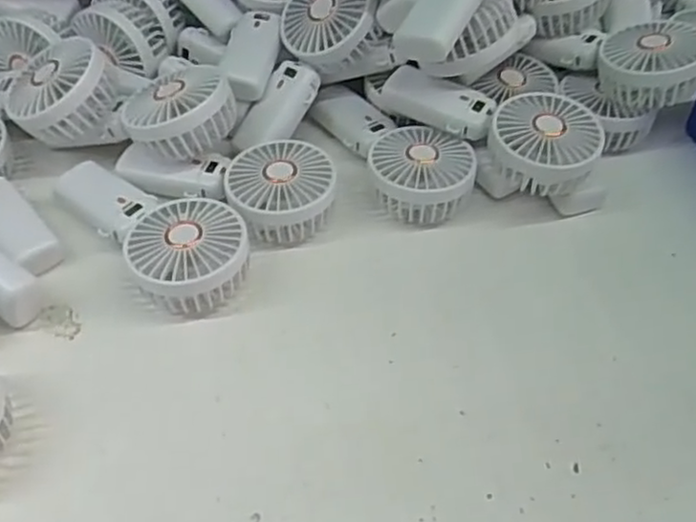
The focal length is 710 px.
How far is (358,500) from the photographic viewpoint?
17.07 inches

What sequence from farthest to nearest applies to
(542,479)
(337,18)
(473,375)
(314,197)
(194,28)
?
(194,28), (337,18), (314,197), (473,375), (542,479)

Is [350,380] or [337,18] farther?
[337,18]

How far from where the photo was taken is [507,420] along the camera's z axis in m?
0.473

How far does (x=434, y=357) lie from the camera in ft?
1.651

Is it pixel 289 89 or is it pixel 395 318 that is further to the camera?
pixel 289 89

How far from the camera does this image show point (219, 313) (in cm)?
52.0

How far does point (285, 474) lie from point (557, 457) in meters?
0.175

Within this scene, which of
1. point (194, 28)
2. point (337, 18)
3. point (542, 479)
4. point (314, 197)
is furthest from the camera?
point (194, 28)

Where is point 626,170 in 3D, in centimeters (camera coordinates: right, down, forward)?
(24.8, -8.1, 63.3)

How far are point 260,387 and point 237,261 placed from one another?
8.9cm

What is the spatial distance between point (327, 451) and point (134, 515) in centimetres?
12.1

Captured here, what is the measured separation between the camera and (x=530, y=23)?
639mm

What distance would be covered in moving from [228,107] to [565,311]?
0.311 metres

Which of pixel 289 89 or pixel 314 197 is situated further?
pixel 289 89

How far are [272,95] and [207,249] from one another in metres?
0.179

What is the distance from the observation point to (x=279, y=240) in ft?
1.832

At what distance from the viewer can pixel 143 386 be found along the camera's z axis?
47.4 cm

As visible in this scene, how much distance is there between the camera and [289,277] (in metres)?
0.544

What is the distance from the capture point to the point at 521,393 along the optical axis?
0.485 m

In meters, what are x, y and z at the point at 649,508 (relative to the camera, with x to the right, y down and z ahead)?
(0.184, 0.151, 0.433)

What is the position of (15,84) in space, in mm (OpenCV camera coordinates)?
(-274, -145, 585)

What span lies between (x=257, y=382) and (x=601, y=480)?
0.753ft
